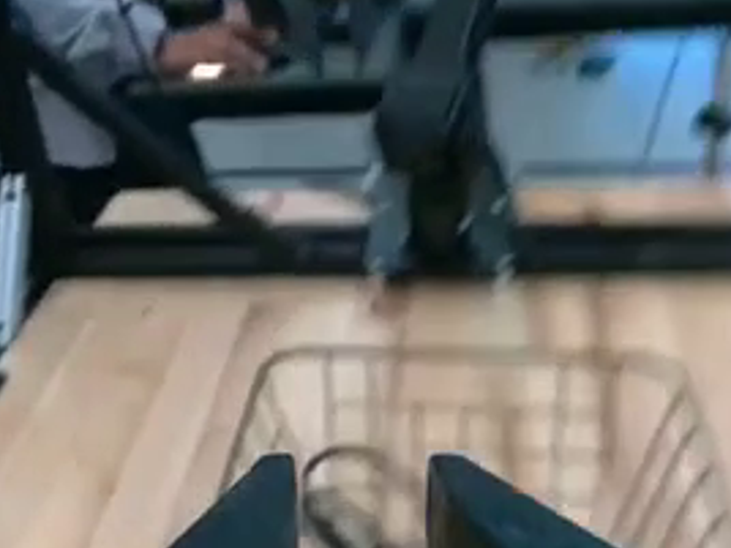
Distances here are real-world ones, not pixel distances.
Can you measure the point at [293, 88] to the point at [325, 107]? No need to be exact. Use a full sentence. Between the point at [293, 88] and the point at [325, 107], the distance is 46 millimetres.
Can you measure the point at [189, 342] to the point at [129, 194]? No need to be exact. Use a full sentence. Between the point at [189, 342] and the point at [129, 194], the distance is 298 millimetres.
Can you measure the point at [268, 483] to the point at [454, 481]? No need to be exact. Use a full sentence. Between the point at [268, 483] and the point at [454, 481], the distance is 21 millimetres.
